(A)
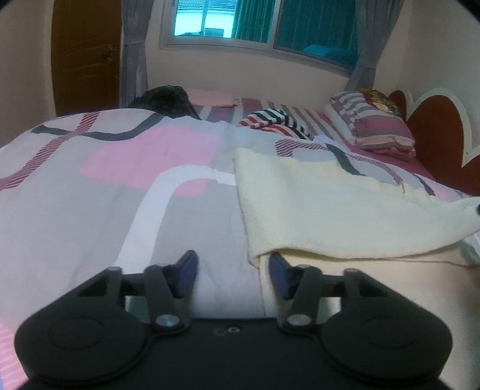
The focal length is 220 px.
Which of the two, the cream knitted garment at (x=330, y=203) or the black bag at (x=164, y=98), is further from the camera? black bag
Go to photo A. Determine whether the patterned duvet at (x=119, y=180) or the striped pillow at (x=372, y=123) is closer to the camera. patterned duvet
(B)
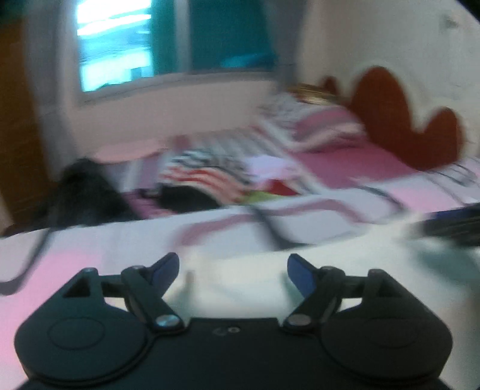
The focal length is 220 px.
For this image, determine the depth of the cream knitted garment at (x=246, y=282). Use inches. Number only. 7.8
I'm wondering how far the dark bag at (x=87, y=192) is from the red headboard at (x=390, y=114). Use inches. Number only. 63.1
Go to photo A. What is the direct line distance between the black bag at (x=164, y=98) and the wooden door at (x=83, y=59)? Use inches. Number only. 61.3
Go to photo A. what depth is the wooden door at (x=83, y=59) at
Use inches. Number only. 51.9
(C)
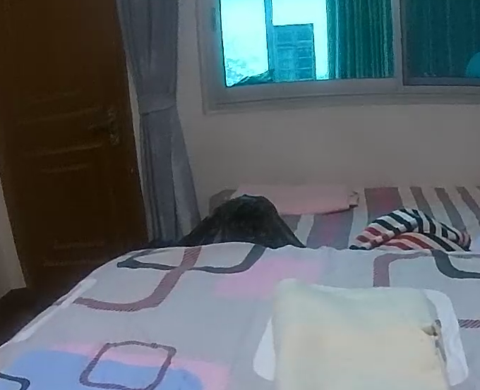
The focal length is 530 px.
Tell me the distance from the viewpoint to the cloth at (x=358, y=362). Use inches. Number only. 22.2
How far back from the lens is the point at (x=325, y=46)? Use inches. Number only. 93.3
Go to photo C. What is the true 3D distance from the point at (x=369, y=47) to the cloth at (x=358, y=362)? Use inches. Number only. 79.3
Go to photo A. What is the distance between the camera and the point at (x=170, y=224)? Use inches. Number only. 6.8
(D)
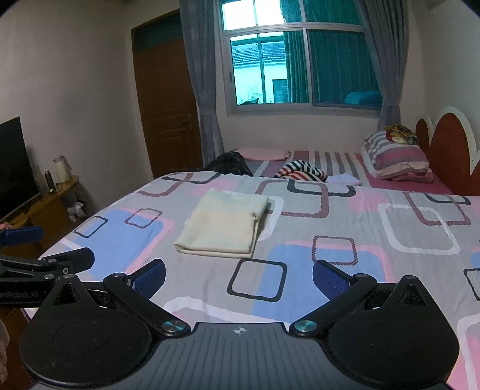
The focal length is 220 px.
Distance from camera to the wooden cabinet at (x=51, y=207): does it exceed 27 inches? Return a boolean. true
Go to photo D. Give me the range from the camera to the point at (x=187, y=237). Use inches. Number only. 20.7
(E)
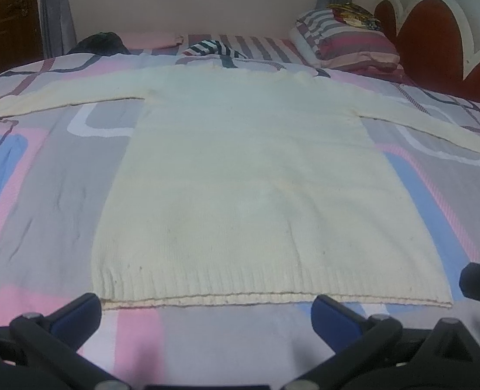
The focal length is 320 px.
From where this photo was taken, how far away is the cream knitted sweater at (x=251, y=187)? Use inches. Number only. 14.1
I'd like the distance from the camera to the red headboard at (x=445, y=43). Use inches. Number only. 51.7
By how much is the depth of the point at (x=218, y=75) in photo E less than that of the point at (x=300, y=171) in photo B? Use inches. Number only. 15.2
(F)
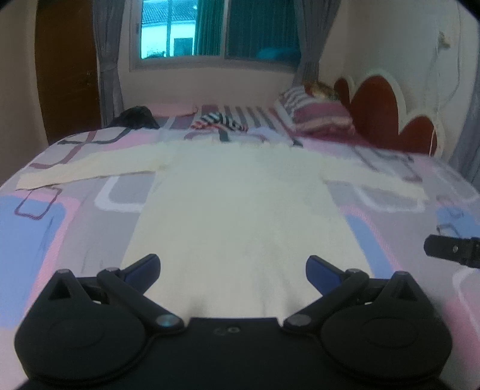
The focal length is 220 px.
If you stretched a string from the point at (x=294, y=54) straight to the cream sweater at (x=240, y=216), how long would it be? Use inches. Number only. 85.2
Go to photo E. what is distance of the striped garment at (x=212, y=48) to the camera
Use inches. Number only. 45.1
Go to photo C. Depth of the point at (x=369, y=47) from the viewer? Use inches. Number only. 91.3
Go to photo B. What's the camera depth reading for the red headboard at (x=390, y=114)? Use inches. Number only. 42.4
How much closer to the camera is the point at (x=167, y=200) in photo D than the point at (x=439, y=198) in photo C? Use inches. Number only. 53.5
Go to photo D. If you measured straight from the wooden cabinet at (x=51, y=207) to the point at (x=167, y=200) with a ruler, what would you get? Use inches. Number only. 61.2
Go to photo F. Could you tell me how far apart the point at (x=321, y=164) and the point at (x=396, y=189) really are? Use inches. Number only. 9.4
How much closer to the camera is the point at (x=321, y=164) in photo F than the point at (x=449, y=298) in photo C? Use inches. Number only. 5.6
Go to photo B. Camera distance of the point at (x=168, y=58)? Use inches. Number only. 55.4
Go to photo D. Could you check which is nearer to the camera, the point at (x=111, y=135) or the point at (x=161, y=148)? point at (x=111, y=135)
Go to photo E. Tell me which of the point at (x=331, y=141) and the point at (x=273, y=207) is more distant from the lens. point at (x=331, y=141)
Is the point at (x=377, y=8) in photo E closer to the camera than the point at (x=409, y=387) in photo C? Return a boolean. false
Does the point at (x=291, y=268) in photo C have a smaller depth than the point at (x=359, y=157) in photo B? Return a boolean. true
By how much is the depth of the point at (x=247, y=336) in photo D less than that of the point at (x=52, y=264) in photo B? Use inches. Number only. 6.0
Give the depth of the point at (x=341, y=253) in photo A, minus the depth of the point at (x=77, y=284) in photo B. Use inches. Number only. 3.4
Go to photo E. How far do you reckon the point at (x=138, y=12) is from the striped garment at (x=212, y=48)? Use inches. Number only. 44.0
